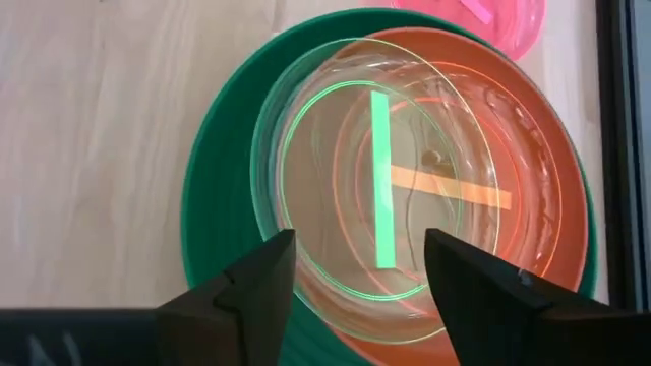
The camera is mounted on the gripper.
- How far into the scene is the point at (x=518, y=245), counting from the camera in inches?
- 8.0 inches
- How much extra distance from the camera does the point at (x=350, y=141) have compared with the point at (x=543, y=287) in inches?
- 4.7 inches
- Check if the point at (x=288, y=38) is closer to camera than the point at (x=601, y=160).
- yes
- So how far away from us is the point at (x=460, y=318) in this picture in inches?
- 3.3 inches
